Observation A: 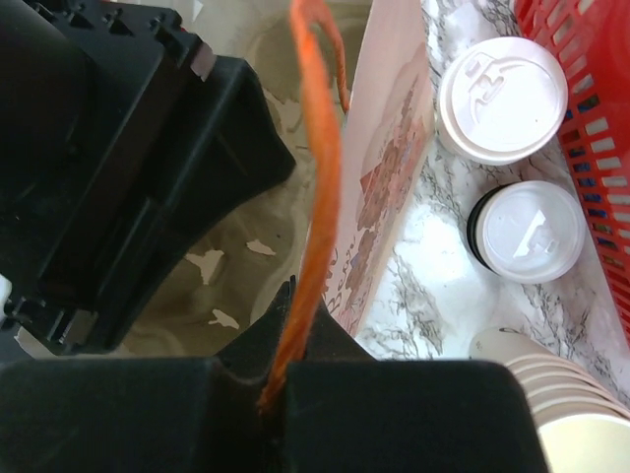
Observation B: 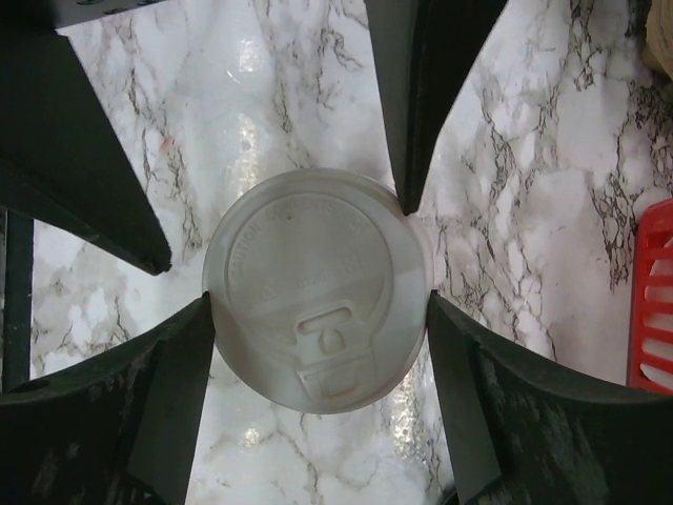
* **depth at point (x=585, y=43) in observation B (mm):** 249
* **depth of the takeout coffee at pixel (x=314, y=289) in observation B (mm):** 144
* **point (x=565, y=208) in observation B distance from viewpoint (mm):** 252
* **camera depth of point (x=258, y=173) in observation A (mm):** 173
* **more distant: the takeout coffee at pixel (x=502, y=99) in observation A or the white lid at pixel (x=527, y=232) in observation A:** white lid
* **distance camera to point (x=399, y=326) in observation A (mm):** 422
